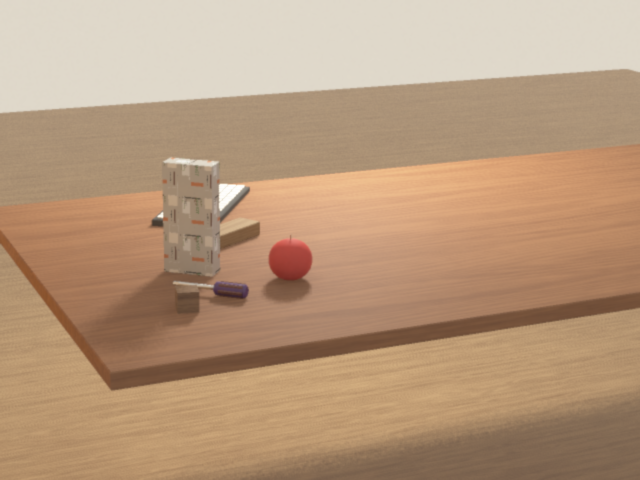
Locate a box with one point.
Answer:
(191, 216)

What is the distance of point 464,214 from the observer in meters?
2.828

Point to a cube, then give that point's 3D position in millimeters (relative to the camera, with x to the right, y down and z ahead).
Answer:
(187, 299), at (-218, 98, 2225)

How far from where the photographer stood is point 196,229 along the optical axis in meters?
2.396

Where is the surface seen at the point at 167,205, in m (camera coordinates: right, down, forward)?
(-0.270, -0.061, 2.400)

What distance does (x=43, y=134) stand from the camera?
6.409m

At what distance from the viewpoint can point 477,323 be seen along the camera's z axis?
2.236 metres

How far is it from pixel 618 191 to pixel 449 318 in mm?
951

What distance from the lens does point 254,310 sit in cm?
224.9

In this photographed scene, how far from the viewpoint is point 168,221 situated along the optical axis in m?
2.408

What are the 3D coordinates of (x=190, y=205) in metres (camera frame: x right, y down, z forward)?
(-0.228, -0.061, 2.387)

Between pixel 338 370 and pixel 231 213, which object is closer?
pixel 231 213

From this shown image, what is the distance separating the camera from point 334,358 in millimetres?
3750

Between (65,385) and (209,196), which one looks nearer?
(209,196)

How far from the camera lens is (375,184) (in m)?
3.056

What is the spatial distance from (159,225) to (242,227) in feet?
0.640

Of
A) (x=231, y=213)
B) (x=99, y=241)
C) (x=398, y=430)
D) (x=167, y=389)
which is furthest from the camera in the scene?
(x=167, y=389)

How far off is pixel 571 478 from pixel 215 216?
1.170 meters

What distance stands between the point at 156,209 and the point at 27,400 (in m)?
0.875
